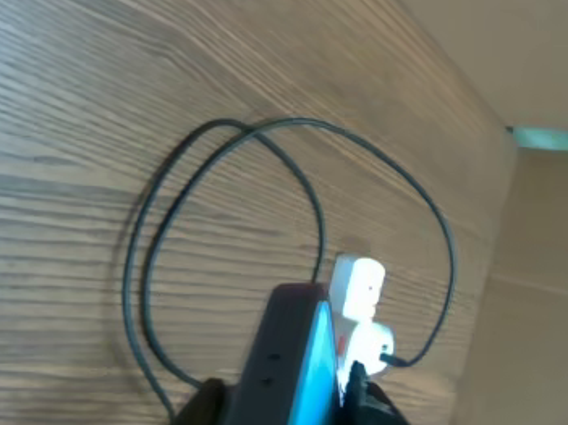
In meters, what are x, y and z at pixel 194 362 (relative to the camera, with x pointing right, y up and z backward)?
(-0.067, -0.114, -0.399)

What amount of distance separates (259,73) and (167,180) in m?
0.114

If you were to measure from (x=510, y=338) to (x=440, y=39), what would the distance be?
1.496 feet

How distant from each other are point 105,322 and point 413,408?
0.499 m

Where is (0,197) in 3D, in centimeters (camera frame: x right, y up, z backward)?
(-15.0, 0.8, -28.0)

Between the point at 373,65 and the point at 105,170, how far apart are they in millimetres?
294

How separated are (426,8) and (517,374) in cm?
53.3

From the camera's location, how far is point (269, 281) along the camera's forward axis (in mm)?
447

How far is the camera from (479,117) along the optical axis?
0.709 meters

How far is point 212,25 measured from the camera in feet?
1.197

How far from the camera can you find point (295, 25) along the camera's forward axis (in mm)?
424

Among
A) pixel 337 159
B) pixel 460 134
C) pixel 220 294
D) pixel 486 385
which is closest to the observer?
pixel 220 294

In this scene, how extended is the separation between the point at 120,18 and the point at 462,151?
0.499 m

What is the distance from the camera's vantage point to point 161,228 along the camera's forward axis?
14.02 inches

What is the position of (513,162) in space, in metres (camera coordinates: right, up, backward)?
(0.367, 0.080, -0.831)

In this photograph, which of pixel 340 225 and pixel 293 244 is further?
pixel 340 225

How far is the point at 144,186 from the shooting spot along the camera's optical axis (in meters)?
0.345

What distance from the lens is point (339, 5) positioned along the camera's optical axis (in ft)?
1.507

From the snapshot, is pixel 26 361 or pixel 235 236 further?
pixel 235 236

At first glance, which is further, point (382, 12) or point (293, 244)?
point (382, 12)

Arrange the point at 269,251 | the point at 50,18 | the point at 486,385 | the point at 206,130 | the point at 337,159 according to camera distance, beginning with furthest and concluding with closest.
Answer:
the point at 486,385 → the point at 337,159 → the point at 269,251 → the point at 206,130 → the point at 50,18

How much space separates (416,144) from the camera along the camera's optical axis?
598 mm

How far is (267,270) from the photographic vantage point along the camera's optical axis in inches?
17.45
